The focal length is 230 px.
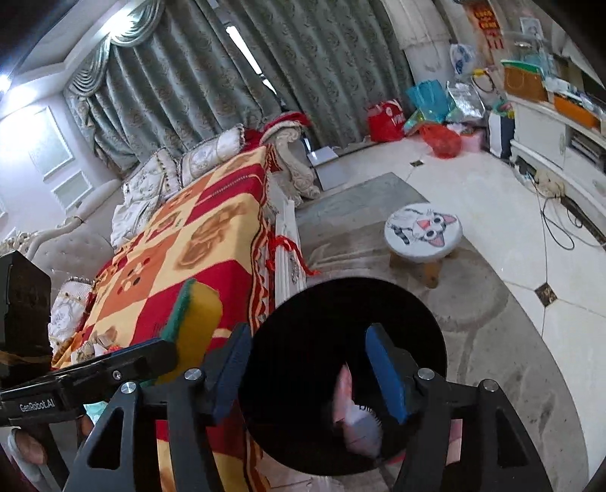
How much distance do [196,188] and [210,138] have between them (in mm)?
1001

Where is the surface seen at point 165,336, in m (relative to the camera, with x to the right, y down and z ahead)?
(-0.085, 0.041, 0.120)

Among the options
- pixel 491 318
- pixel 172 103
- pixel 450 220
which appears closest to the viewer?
pixel 491 318

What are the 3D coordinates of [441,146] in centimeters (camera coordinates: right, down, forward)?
(90.3, -81.2, 119.9)

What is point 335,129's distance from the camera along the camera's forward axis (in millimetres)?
1801

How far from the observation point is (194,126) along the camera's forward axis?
1.524 meters

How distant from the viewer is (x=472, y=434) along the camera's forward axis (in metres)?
0.049

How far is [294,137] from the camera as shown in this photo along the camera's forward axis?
1.145 metres

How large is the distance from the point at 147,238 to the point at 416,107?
2.261m

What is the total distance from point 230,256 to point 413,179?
121.2 centimetres

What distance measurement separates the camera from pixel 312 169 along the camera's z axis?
53.53 inches

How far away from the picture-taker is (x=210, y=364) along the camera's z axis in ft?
0.287

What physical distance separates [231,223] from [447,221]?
0.637 m

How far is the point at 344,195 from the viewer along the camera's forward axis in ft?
4.327

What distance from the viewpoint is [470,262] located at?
0.700m

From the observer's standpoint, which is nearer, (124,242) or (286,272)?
(286,272)

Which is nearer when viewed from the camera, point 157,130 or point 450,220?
point 450,220
